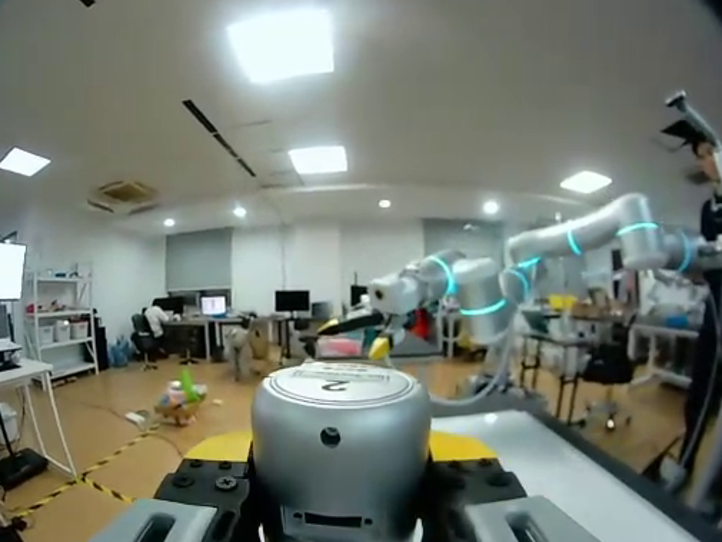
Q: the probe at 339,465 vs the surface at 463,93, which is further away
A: surface at 463,93
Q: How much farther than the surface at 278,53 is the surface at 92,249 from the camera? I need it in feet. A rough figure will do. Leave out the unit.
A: 6
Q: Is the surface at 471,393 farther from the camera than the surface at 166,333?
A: no
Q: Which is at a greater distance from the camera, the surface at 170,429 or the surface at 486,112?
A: surface at 486,112
